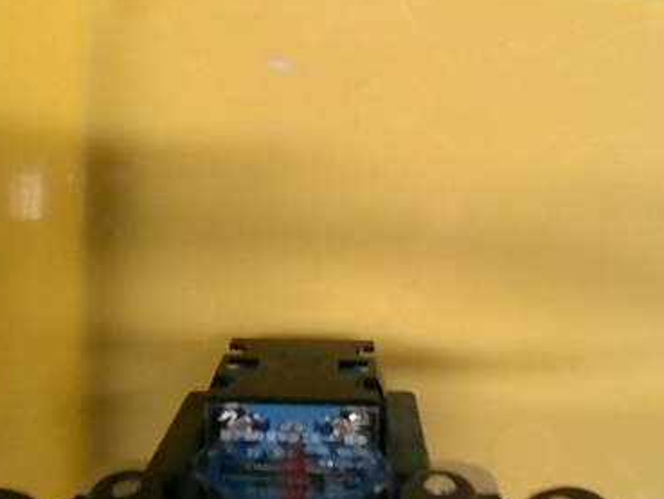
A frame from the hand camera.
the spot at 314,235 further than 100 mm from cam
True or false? true
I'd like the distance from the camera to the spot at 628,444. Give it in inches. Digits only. 7.1
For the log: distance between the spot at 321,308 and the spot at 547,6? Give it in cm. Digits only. 8.5
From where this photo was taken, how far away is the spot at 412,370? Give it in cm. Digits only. 17.1
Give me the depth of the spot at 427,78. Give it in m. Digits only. 0.151
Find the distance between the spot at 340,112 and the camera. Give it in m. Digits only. 0.151
